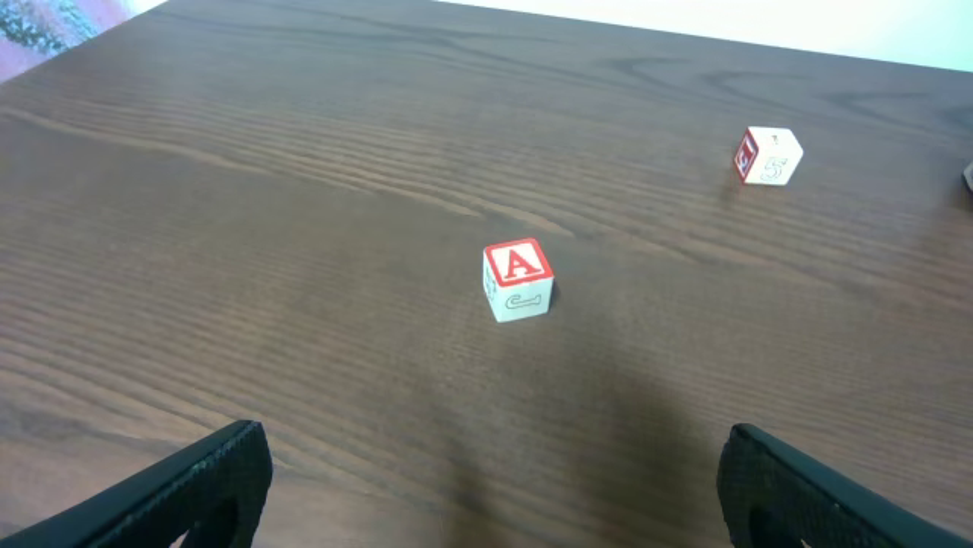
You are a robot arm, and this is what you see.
Compared with the jaws, the block @ <519, 274> is off to the right.
Relative to the camera, the block @ <519, 274> sits at a depth of 252 mm.
